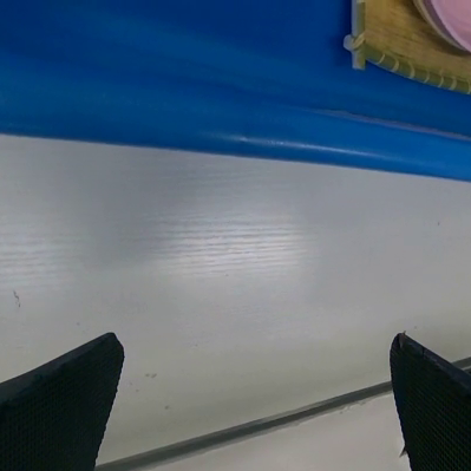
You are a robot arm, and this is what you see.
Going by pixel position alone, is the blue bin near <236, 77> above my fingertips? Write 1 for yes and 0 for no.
1
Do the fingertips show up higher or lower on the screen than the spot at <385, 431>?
higher
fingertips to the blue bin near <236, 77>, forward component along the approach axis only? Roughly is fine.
approx. 0.20 metres
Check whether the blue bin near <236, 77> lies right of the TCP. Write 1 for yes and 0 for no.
0
